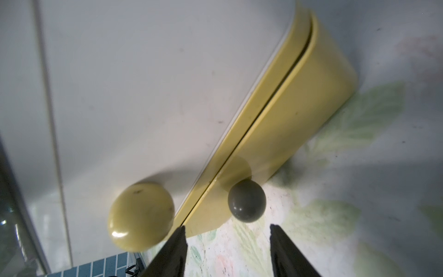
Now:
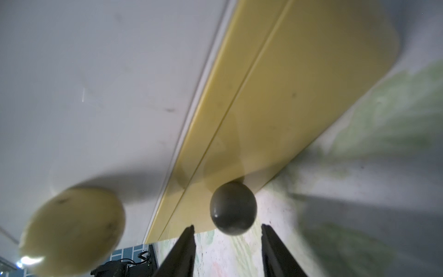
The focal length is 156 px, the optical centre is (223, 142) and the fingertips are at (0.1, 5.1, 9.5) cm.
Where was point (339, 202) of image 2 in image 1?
[323, 182]
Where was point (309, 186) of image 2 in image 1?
[301, 174]
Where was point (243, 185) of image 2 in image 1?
[252, 181]
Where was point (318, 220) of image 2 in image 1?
[309, 198]
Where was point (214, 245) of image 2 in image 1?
[218, 239]
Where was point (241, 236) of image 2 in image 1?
[245, 225]
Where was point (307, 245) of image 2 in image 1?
[301, 219]
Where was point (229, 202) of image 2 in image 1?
[245, 196]
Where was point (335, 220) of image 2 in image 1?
[321, 196]
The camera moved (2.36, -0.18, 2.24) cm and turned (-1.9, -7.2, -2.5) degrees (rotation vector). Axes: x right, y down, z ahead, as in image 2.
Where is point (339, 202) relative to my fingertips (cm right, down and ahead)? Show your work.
Same point in image 1: (323, 182)
Lens distortion: small
Without the rotation = (323, 182) rotated by (1.9, 7.2, 2.5) degrees = (350, 185)
Disparity in y = 185 − 202 = -17 px
Pixels from centre = 185 − 142 = 43 px
Depth = (focal length × move down − pixels from centre × move ahead) / disparity = (156 × (-0.18) − 43 × 2.24) / (-17) = (-28.08 − 96.32) / (-17) = -124.4 / (-17) = 7.3 cm
Right of the camera ≈ 5.5 cm
Down from the camera ≈ 2.6 cm
Offset = (right, down, depth) − fingertips = (5.5, 2.6, 7.3) − (0.1, 5.1, 9.5) = (5.4, -2.5, -2.2) cm
Between the fingers? no
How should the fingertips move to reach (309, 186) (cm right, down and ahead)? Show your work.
Same point in image 1: (301, 174)
Lens distortion: small
Without the rotation = (301, 174) rotated by (1.9, 7.2, 2.5) degrees = (325, 175)
Disparity in x = 325 − 309 = 16 px
Pixels from centre = 325 − 223 = 102 px
Depth = (focal length × move right − pixels from centre × move ahead) / disparity = (156 × 2.36 − 102 × 2.24) / 16 = (368.16 − 228.48) / 16 = 139.68 / 16 = 8.7 cm
Right of the camera ≈ 4.8 cm
Down from the camera ≈ 2.3 cm
Offset = (right, down, depth) − fingertips = (4.8, 2.3, 8.7) − (0.1, 5.1, 9.5) = (4.7, -2.8, -0.8) cm
Between the fingers? no
